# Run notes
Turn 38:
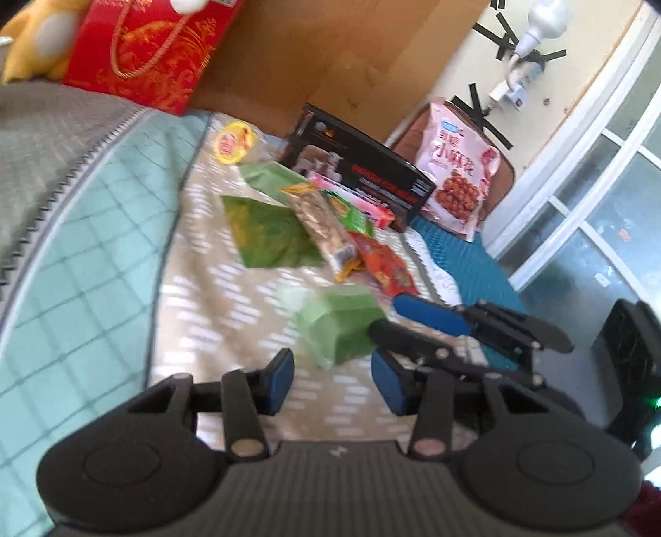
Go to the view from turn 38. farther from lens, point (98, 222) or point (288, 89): point (288, 89)
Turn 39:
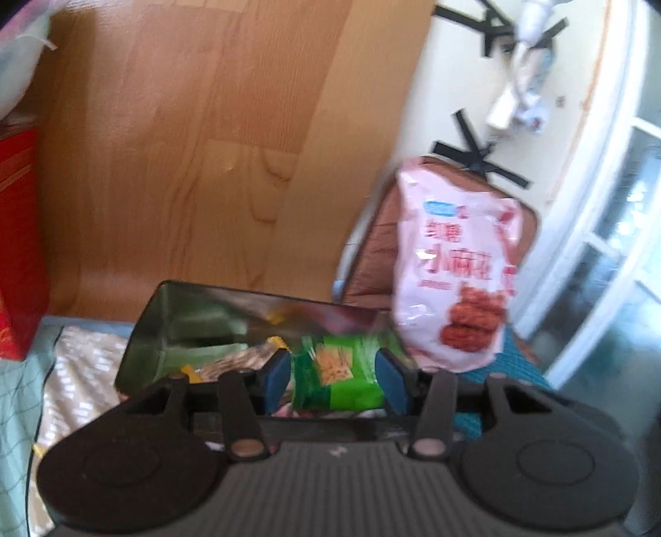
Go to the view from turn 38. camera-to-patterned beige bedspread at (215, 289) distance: 170 mm
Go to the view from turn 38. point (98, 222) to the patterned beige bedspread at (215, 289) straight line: 88 mm
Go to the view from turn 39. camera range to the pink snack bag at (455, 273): 316 mm
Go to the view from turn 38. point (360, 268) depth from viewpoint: 262 mm
